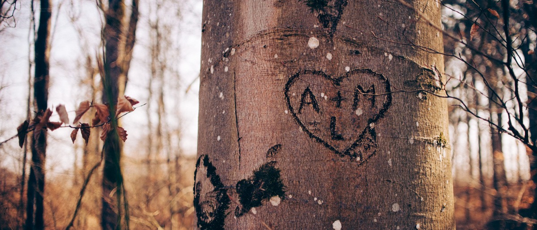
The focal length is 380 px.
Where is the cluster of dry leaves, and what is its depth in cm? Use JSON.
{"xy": [78, 112], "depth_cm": 81.3}
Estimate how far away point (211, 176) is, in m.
0.788
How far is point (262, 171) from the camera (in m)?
0.719
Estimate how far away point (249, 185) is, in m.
0.726
